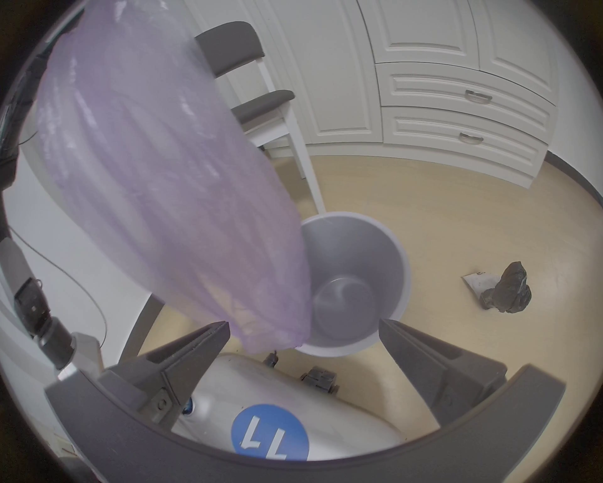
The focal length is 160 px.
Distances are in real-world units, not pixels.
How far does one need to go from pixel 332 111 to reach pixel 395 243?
76.3 cm

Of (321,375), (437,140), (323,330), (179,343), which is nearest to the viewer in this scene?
(179,343)

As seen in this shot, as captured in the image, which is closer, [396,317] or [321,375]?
[396,317]

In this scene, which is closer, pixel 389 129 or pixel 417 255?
pixel 417 255

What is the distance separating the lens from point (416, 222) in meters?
0.477

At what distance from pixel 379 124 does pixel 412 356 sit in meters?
0.853

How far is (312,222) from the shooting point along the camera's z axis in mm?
300

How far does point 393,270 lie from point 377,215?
367mm

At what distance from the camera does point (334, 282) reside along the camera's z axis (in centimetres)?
44.7

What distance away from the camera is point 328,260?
388mm

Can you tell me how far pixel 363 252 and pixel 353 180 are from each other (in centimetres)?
49.7

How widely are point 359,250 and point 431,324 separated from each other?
0.275 metres

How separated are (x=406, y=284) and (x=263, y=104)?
0.398 meters

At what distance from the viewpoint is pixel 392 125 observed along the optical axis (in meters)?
0.570

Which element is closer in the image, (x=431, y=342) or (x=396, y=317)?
(x=431, y=342)

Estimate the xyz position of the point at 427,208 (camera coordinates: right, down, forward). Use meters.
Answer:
(0.453, -0.120, 0.489)

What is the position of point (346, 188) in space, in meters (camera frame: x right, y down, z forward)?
(0.197, -0.233, 0.682)

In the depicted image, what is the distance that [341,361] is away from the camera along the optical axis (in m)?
0.338

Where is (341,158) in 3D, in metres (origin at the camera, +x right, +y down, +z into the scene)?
(0.224, -0.464, 0.838)

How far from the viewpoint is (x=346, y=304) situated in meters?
0.408

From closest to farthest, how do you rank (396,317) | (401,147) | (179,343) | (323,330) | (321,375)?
(179,343) → (396,317) → (321,375) → (323,330) → (401,147)

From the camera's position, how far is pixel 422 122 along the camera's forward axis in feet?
1.583

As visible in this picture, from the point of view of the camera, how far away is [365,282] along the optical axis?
1.311 ft
